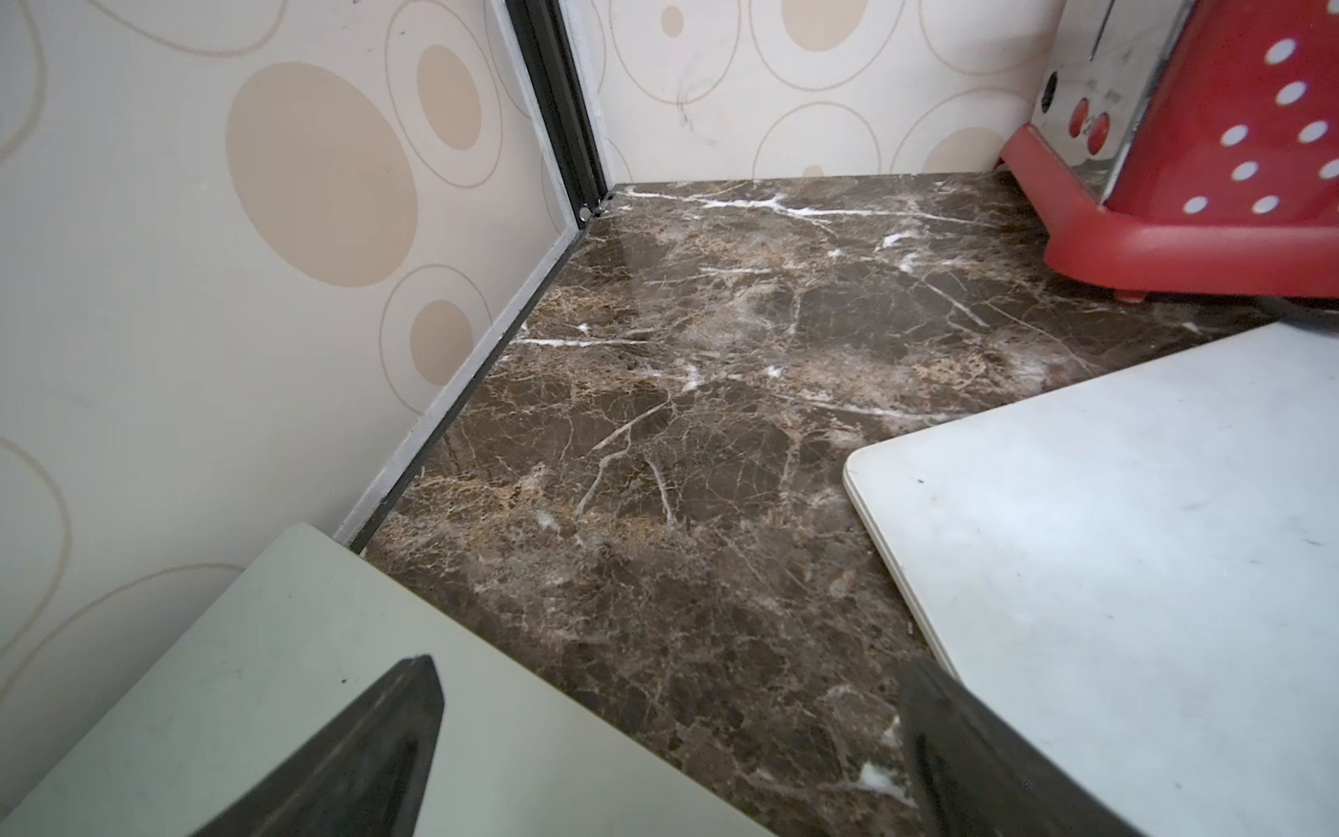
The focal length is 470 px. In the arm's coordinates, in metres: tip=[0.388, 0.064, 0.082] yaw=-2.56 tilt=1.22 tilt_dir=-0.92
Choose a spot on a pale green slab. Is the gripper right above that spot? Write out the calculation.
Pale green slab: pixel (253, 688)
Spot straight below the gripper: (704, 755)
Offset right in the picture ~ -0.168 m
Offset up in the picture ~ 0.022 m
Picture right, in the arm's axes = (cos(yaw), sin(yaw)) = (cos(-2.56), sin(-2.56)) = (-0.836, -0.549)
Picture up, in the arm's axes = (-sin(yaw), cos(yaw)) = (0.549, -0.836)
Move = offset right * picture right + offset up * picture up = -0.168 * (-0.836, -0.549) + 0.022 * (0.549, -0.836) = (0.153, 0.074) m
New position = tip + move = (0.388, 0.064) + (0.153, 0.074) = (0.541, 0.138) m
Length of the move = sqrt(0.153**2 + 0.074**2) = 0.170 m
Lined up (within 0.02 m)? 0.170 >= 0.02, so no
